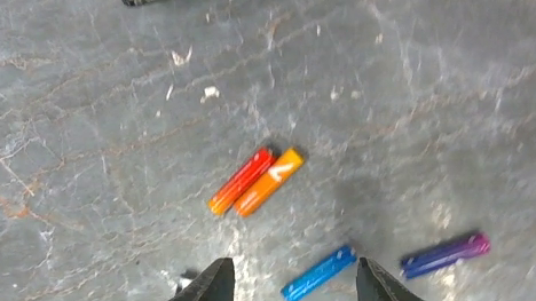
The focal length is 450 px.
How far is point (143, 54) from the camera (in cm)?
23.7
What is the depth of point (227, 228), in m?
0.241
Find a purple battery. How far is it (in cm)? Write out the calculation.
Pixel: (425, 261)
Endpoints: (402, 269), (488, 241)
Apparent size = sqrt((488 - 402)^2 + (269 - 241)^2) = 90 px
Actual size ≈ 4.2 cm
Distance = focal length * actual size / apparent size = 450 * 4.2 / 90 = 21.0 cm
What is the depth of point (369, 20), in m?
0.217
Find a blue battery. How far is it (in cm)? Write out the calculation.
Pixel: (341, 258)
Endpoints: (285, 297), (353, 250)
Apparent size = sqrt((353 - 285)^2 + (297 - 250)^2) = 83 px
Actual size ≈ 4.3 cm
Distance = focal length * actual size / apparent size = 450 * 4.3 / 83 = 23.3 cm
